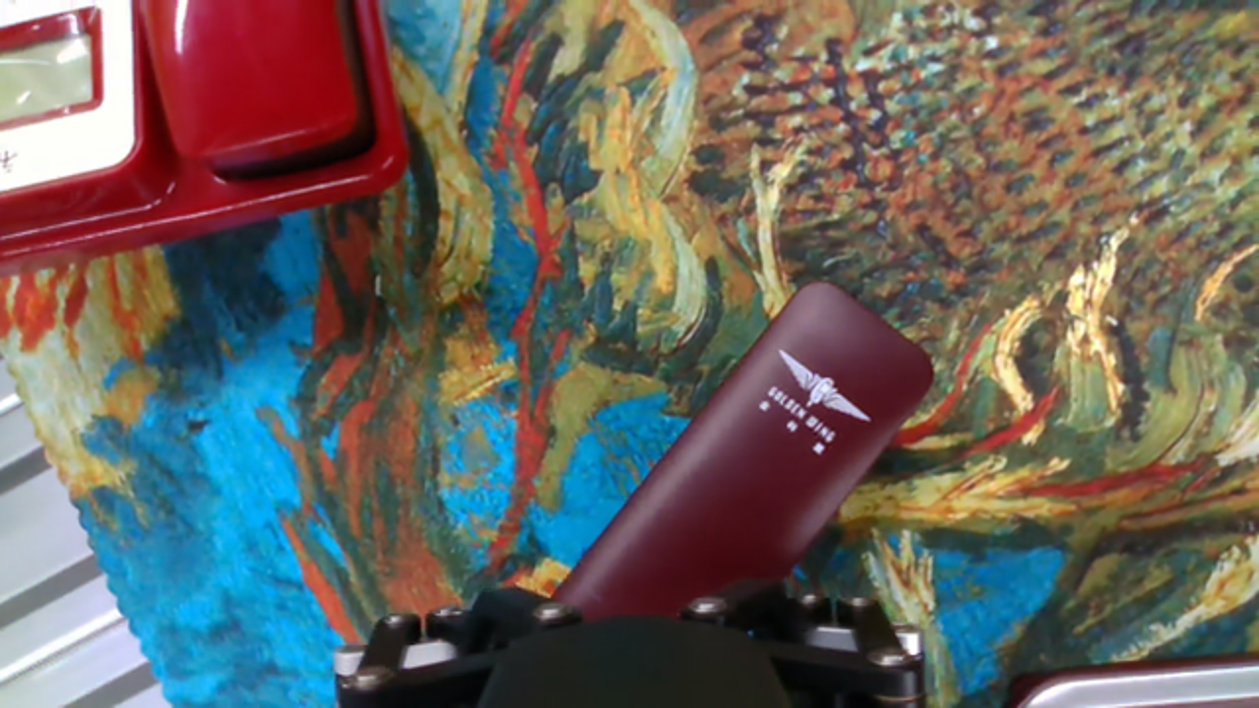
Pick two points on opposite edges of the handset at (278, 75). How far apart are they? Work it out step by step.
True size ≈ 4.9 cm
Edges: (161, 95), (361, 62)
Size in the image = √((361 − 161)² + (95 − 62)²) = 203 px
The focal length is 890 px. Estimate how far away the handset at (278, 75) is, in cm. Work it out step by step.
Distance = focal length × true size ÷ size in the image = 890 × 4.9 ÷ 203 = 21.5 cm
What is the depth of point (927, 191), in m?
0.283
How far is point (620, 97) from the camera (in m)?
0.286
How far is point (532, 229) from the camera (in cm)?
28.7
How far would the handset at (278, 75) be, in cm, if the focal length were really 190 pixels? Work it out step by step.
Distance = focal length × true size ÷ size in the image = 190 × 4.9 ÷ 203 = 4.6 cm
